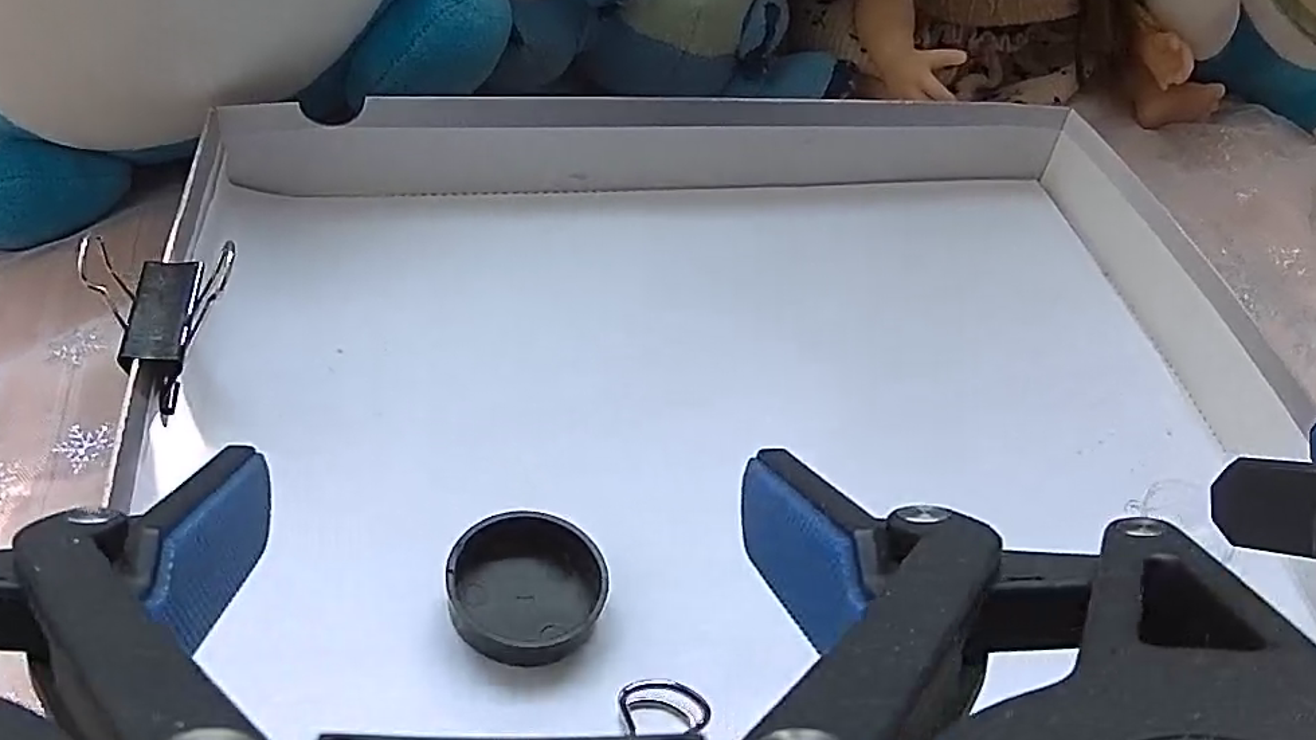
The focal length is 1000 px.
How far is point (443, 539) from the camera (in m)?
0.215
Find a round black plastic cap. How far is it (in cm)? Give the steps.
Location: (528, 588)
Endpoints: (445, 588), (607, 588)
Size in pixels = 607 - 445 = 162 px
Real size ≈ 3.4 cm
Depth = focal length * real size / size in pixels = 1000 * 3.4 / 162 = 21.0 cm
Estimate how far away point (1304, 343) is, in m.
0.268
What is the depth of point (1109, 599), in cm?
7.6
